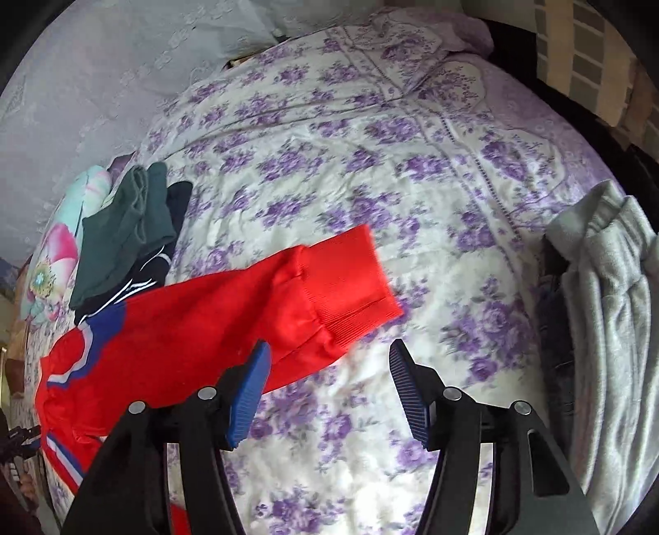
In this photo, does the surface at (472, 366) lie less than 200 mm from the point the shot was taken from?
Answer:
yes
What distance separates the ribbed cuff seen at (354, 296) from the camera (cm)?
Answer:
approximately 16.8 cm
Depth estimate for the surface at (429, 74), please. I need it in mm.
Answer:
approximately 299 mm
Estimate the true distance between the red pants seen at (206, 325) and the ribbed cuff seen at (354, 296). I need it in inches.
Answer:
approximately 4.9 in
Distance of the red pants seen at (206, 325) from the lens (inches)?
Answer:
approximately 7.6 in
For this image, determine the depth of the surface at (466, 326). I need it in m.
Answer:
approximately 0.156 m
